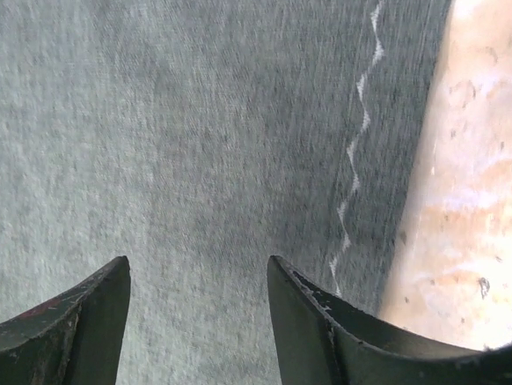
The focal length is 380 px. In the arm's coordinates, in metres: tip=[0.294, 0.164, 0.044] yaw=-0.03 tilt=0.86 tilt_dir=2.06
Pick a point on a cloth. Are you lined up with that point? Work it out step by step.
Cloth: pixel (179, 133)
Spot straight below the gripper: (233, 246)
Offset right in the picture ≈ -0.029 m
Offset up in the picture ≈ 0.052 m
Picture right, in the arm's axes = (cos(yaw), sin(yaw)) = (cos(-0.03), sin(-0.03)) = (1.000, -0.030)
Picture up, in the arm's axes = (-sin(yaw), cos(yaw)) = (0.030, 1.000)
Move = offset right × picture right + offset up × picture up = -0.029 × (1.000, -0.030) + 0.052 × (0.030, 1.000) = (-0.027, 0.053) m
Target = tip + move = (0.294, 0.164) + (-0.027, 0.053) = (0.267, 0.217) m
Distance to move = √((-0.027)² + 0.053²) = 0.059 m
Lined up (within 0.02 m)? 0.059 ≥ 0.02, so no
